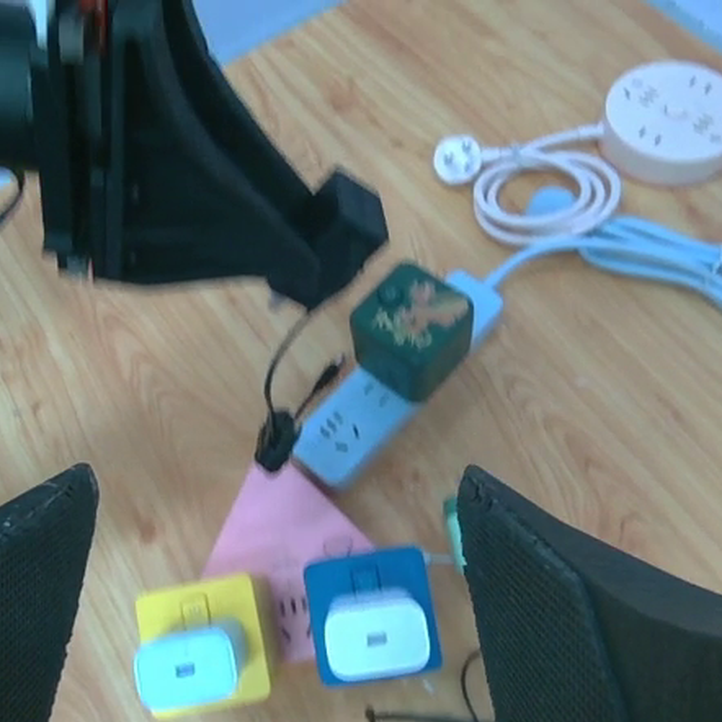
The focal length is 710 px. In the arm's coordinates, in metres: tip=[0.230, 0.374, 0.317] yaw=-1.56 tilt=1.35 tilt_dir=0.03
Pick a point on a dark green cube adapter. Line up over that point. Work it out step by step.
Dark green cube adapter: at (414, 319)
Where the gripper would land: (329, 618)
Offset right in the picture ≈ 0.049 m
Offset up in the picture ≈ 0.170 m
Picture right, in the arm's axes = (cos(yaw), sin(yaw)) = (cos(-1.56), sin(-1.56)) = (0.011, -1.000)
Picture up, in the arm's axes = (-sin(yaw), cos(yaw)) = (1.000, 0.011)
Move = offset right * picture right + offset up * picture up = 0.049 * (0.011, -1.000) + 0.170 * (1.000, 0.011) = (0.171, -0.047) m
New position = tip + move = (0.230, 0.374) + (0.171, -0.047) = (0.401, 0.327) m
Length of the move = sqrt(0.171^2 + (-0.047)^2) = 0.177 m
Lined up already (within 0.02 m)? 0.177 >= 0.02, so no
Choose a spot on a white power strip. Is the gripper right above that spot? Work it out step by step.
White power strip: at (360, 417)
Where the gripper would land: (329, 618)
Offset right in the picture ≈ 0.015 m
Offset up in the picture ≈ 0.140 m
Picture right, in the arm's axes = (cos(yaw), sin(yaw)) = (cos(-1.56), sin(-1.56)) = (0.011, -1.000)
Picture up, in the arm's axes = (-sin(yaw), cos(yaw)) = (1.000, 0.011)
Move = offset right * picture right + offset up * picture up = 0.015 * (0.011, -1.000) + 0.140 * (1.000, 0.011) = (0.140, -0.013) m
New position = tip + move = (0.230, 0.374) + (0.140, -0.013) = (0.370, 0.361) m
Length of the move = sqrt(0.140^2 + (-0.013)^2) = 0.141 m
Lined up (within 0.02 m)? 0.141 >= 0.02, so no
